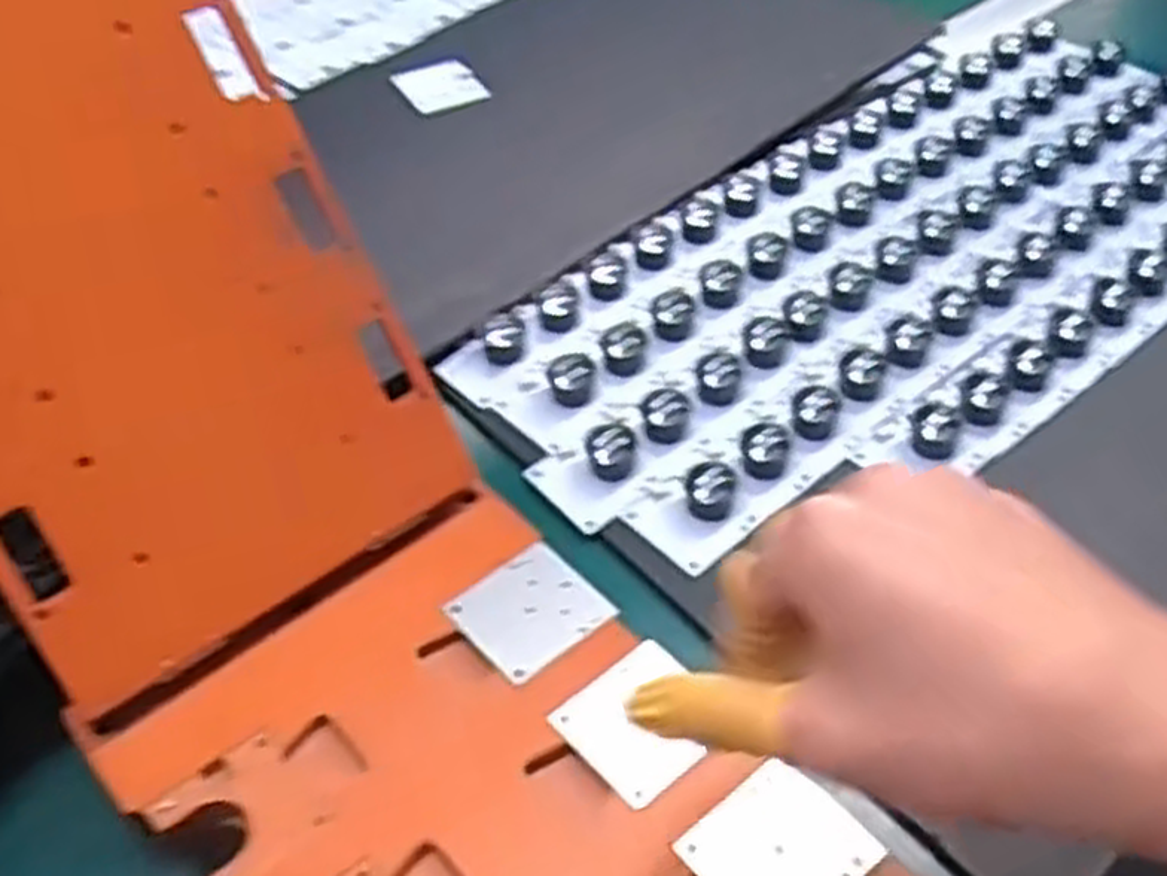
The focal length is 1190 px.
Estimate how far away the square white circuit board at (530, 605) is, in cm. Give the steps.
Edge pixels: (476, 650), (579, 574)
Physical size ≈ 4.6 cm
Size in the image = √((579 − 476)² + (650 − 574)²) = 128 px
Depth = focal length × physical size / size in the image = 1190 × 4.6 / 128 = 42.8 cm
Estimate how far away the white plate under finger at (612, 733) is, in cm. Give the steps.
Edge pixels: (582, 758), (684, 668)
Physical size ≈ 4.5 cm
Size in the image = √((684 − 582)² + (758 − 668)²) = 136 px
Depth = focal length × physical size / size in the image = 1190 × 4.5 / 136 = 39.4 cm
